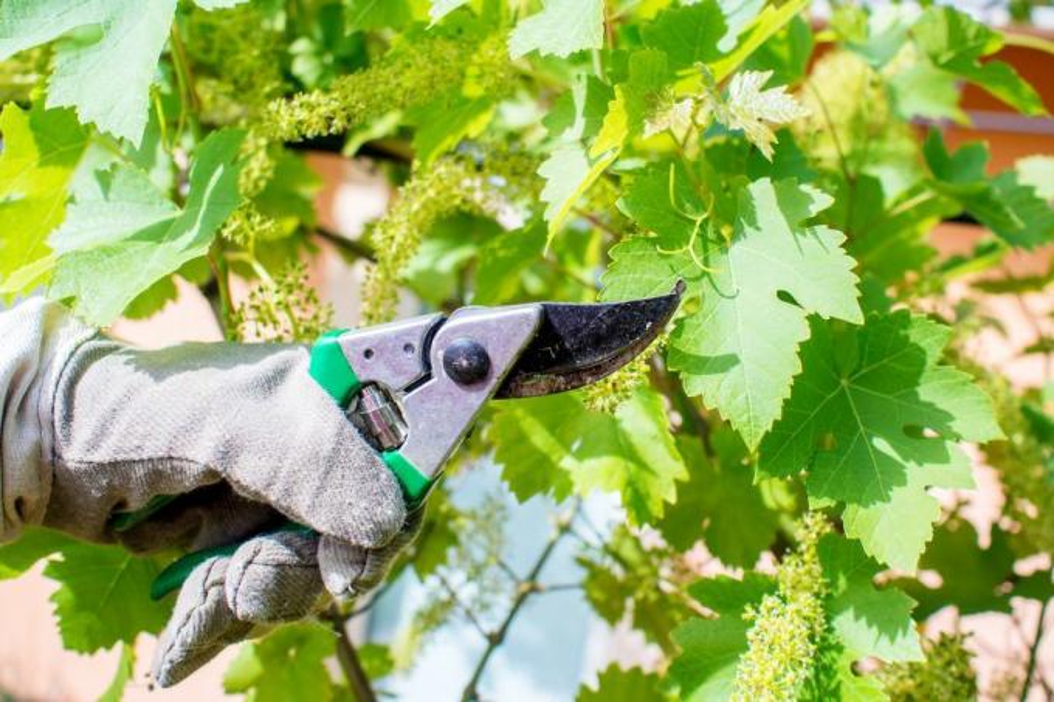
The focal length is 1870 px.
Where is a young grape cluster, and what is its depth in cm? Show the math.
Location: (389, 89)
Edge pixels: (262, 126), (501, 51)
Apparent size = √((501 - 262)² + (126 - 51)²) = 250 px
True size ≈ 9.9 cm
Depth = focal length × true size / apparent size = 1870 × 9.9 / 250 = 74.1 cm
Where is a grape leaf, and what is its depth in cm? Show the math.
Location: (737, 287)
Edge pixels: (671, 166), (789, 392)
Apparent size = √((789 - 671)² + (392 - 166)²) = 255 px
True size ≈ 8.8 cm
Depth = focal length × true size / apparent size = 1870 × 8.8 / 255 = 64.5 cm
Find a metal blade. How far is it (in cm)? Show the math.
Location: (586, 343)
Edge pixels: (495, 394), (682, 293)
Apparent size = √((682 - 495)² + (394 - 293)²) = 213 px
True size ≈ 6.8 cm
Depth = focal length × true size / apparent size = 1870 × 6.8 / 213 = 59.7 cm
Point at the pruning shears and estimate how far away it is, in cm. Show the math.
Location: (454, 380)
Edge pixels: (115, 524), (682, 282)
Apparent size = √((682 - 115)² + (524 - 282)²) = 616 px
True size ≈ 19.8 cm
Depth = focal length × true size / apparent size = 1870 × 19.8 / 616 = 60.1 cm
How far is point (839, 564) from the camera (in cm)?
70.0
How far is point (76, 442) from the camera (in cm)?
64.4
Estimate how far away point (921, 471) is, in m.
0.66
